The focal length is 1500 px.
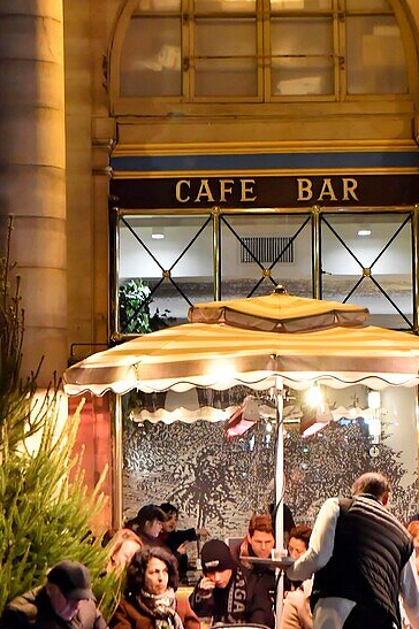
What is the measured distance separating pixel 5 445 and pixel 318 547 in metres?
3.19

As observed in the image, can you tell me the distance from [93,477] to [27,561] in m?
6.08

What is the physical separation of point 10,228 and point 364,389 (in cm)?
545

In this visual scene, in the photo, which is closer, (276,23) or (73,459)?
(73,459)

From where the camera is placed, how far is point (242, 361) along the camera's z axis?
33.6 feet

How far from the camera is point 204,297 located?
53.8 feet

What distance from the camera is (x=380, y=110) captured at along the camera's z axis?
16.8 metres

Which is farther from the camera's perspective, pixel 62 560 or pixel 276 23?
pixel 276 23

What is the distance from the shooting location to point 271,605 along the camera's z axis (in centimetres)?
1130

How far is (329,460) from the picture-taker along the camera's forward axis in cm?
1604

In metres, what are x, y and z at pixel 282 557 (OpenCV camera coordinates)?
(0.53, 1.74, 10.80)

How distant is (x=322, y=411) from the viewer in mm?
15809

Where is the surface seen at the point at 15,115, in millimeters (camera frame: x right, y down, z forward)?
(-1568, -1611, 12183)

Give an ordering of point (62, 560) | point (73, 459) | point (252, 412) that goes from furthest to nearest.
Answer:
point (252, 412) > point (73, 459) > point (62, 560)

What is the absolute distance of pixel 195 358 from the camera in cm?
1039

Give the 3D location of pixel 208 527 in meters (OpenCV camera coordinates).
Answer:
(-0.01, 2.27, 16.10)

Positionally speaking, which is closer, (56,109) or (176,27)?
(56,109)

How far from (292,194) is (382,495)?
28.0 ft

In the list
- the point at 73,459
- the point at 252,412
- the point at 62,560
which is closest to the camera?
the point at 62,560

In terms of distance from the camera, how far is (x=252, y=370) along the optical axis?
10135 mm

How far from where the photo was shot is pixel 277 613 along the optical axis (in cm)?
1076

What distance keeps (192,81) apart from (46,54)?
4.74 metres

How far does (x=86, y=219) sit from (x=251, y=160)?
1.94 meters
